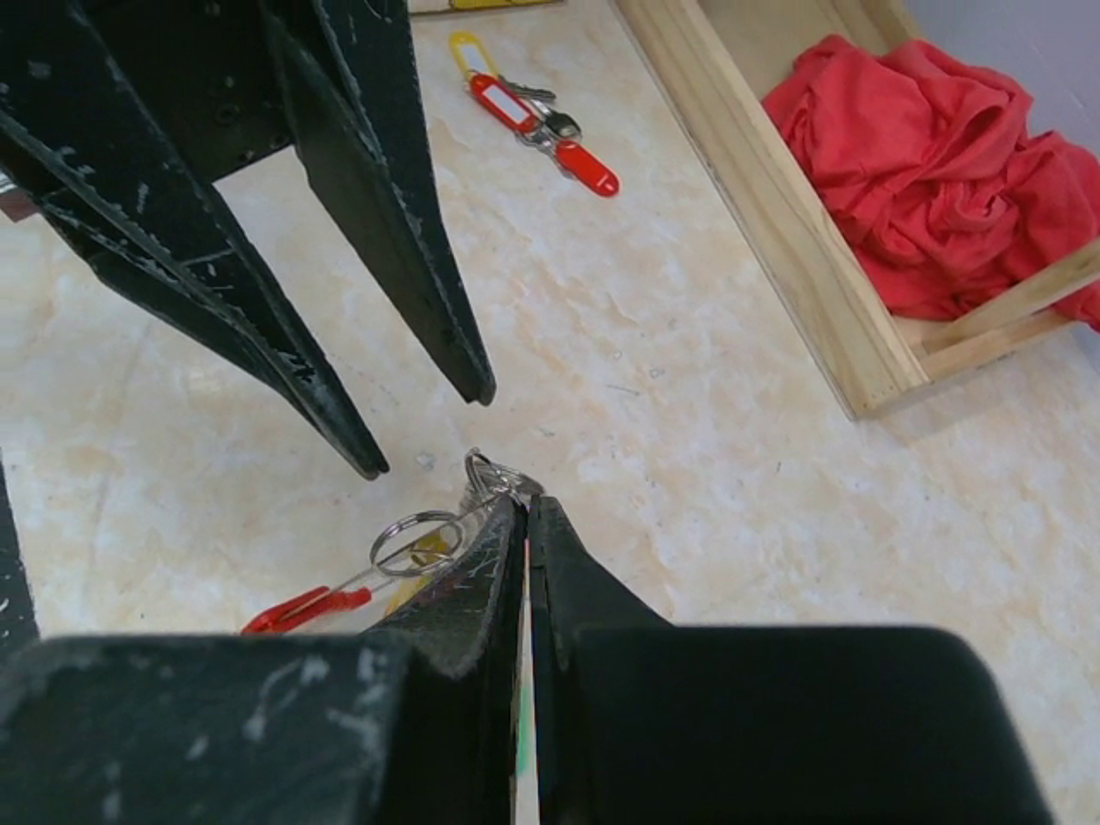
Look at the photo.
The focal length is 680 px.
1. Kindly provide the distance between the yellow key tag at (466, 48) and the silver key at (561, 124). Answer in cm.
7.9
